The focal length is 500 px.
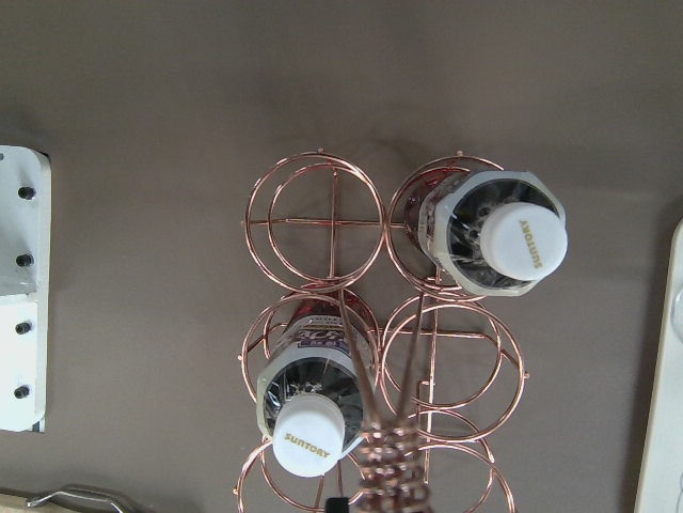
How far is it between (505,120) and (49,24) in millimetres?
398

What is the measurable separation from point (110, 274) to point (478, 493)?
37.3 cm

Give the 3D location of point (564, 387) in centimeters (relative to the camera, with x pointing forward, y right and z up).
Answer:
(40.5, 18.1, -10.4)

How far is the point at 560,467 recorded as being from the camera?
41.1 centimetres

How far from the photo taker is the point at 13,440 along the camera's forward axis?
47.1 cm

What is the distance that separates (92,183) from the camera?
43.8 cm

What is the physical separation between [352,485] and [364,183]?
0.261 metres

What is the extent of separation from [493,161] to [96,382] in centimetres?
39.9

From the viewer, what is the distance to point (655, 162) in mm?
382

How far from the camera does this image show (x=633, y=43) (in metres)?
0.377

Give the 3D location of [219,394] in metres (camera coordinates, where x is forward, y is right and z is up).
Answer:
(0.442, -0.109, -0.120)

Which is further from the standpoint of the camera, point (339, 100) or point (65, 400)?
point (65, 400)

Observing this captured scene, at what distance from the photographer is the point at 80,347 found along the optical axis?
0.454 metres

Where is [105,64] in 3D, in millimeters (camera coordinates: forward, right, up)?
(427, -204, 168)

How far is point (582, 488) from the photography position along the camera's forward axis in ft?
1.346

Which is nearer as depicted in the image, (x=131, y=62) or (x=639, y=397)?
(x=639, y=397)

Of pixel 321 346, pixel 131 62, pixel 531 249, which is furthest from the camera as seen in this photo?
pixel 131 62

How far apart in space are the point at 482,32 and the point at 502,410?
30.5 centimetres

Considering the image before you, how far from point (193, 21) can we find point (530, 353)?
15.43 inches

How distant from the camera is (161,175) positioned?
430 mm

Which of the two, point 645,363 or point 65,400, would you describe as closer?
point 645,363

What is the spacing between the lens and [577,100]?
385 mm

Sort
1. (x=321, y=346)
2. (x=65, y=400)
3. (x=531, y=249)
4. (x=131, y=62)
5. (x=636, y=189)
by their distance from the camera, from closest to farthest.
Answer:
(x=531, y=249), (x=321, y=346), (x=636, y=189), (x=131, y=62), (x=65, y=400)
